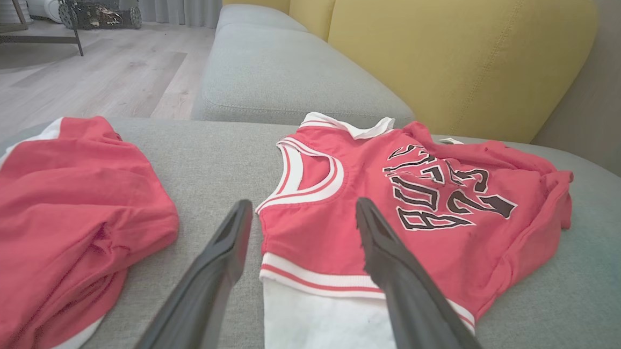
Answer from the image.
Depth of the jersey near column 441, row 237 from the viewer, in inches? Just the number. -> 9.0
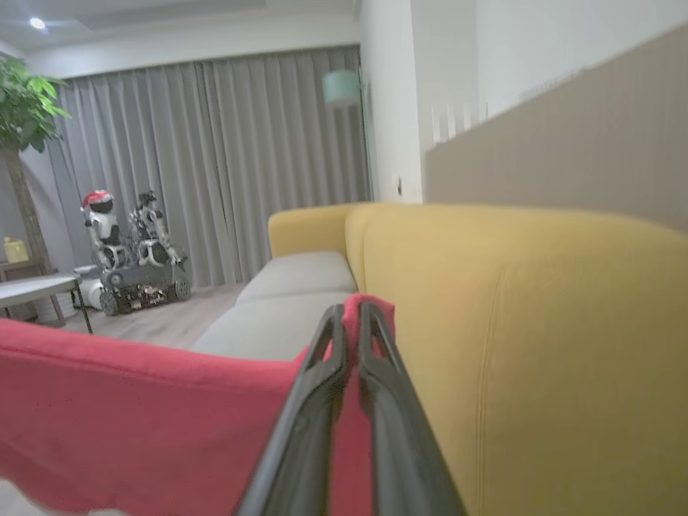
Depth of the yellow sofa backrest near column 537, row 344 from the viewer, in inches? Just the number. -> 12.4
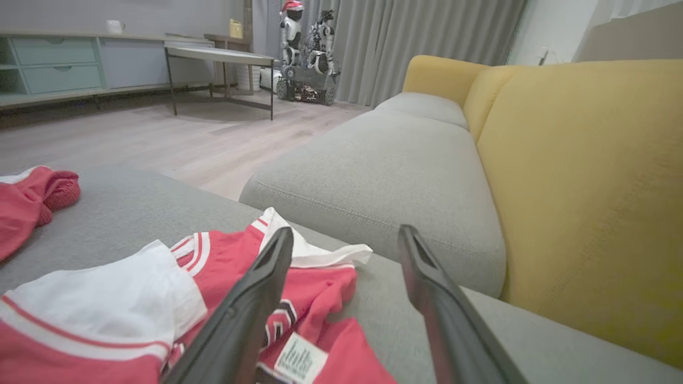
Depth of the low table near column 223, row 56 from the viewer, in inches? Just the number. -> 69.4
